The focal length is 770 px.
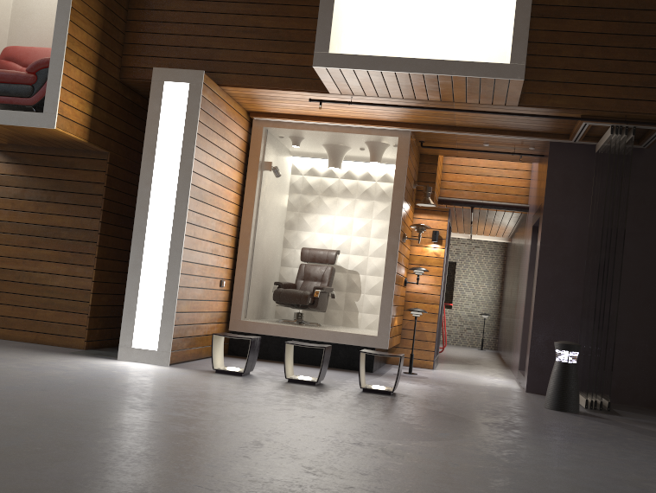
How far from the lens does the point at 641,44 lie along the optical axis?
7754mm

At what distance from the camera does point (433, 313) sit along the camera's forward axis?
1090 cm

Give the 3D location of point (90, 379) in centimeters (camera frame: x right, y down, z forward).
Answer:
(-196, 110, 638)

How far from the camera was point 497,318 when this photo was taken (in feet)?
60.1

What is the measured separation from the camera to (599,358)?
7.80 meters

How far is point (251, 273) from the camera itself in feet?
32.3

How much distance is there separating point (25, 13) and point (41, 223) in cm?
248

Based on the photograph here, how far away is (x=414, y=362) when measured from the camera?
1086 centimetres

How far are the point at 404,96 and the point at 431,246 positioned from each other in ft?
11.0

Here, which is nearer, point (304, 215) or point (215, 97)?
point (215, 97)

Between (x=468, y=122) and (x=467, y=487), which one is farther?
(x=468, y=122)

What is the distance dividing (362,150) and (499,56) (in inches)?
97.9

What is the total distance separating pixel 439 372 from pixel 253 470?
700cm

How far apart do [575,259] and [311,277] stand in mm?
3583

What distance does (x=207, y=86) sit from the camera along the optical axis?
8229mm

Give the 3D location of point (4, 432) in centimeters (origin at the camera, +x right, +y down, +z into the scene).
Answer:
(-171, 98, 409)

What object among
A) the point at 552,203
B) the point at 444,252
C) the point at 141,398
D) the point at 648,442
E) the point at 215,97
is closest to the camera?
the point at 141,398

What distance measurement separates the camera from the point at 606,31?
783cm

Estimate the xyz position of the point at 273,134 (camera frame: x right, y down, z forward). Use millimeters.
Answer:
(-715, -1475, 10150)

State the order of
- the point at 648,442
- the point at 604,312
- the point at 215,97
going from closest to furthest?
the point at 648,442
the point at 604,312
the point at 215,97

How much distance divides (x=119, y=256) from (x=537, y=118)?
200 inches

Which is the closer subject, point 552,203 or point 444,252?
point 552,203

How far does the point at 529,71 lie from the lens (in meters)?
7.94
